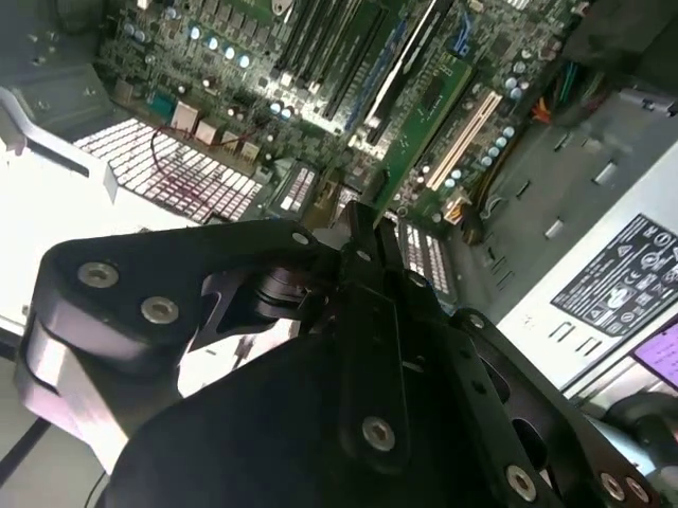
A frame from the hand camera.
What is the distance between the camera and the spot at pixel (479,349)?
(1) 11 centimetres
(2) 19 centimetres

1

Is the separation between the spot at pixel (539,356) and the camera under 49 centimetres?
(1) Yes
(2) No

1

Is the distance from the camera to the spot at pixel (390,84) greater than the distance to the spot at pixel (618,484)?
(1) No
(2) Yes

2

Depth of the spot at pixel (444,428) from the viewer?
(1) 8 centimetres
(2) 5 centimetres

1

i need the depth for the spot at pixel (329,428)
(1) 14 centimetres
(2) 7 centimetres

2

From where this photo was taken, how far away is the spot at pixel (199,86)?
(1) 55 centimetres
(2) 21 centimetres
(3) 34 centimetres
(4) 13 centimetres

3

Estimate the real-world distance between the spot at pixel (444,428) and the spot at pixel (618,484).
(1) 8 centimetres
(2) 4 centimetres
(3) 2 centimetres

2

